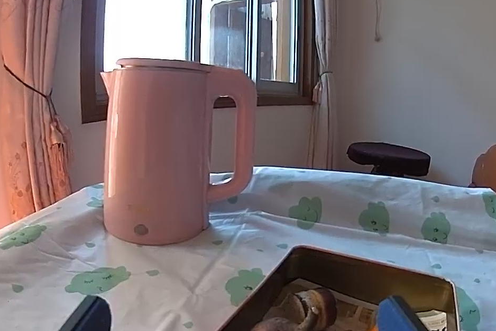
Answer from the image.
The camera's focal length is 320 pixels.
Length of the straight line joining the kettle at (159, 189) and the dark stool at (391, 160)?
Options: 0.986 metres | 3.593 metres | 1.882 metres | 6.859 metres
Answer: 1.882 metres
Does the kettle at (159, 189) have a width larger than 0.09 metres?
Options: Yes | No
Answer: Yes
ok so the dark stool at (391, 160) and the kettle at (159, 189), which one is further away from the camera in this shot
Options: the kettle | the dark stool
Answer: the dark stool
